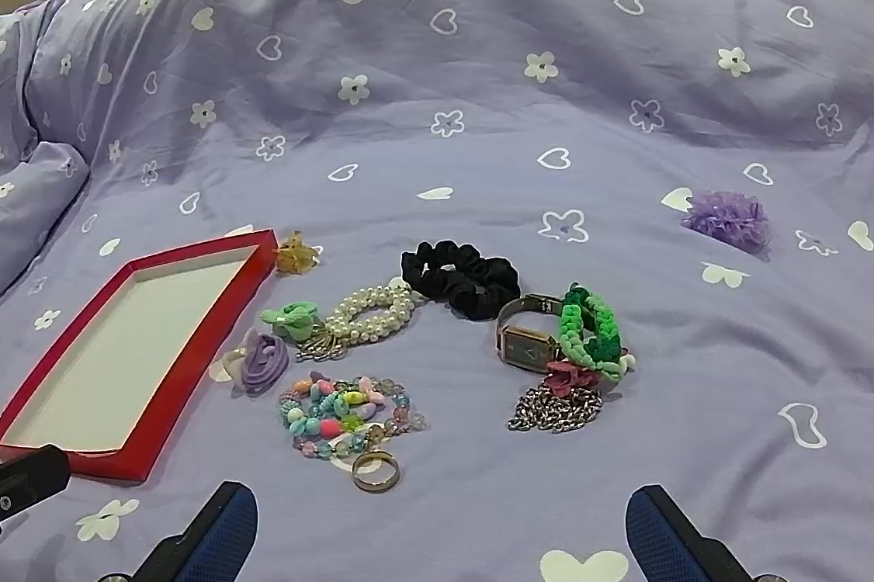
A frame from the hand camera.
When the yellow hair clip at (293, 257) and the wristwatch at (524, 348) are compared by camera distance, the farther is the yellow hair clip.
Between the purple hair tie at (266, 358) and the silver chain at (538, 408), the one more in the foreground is the silver chain.
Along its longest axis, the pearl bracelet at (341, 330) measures 8.6 cm.
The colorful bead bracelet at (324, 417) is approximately 7.0 cm in width.
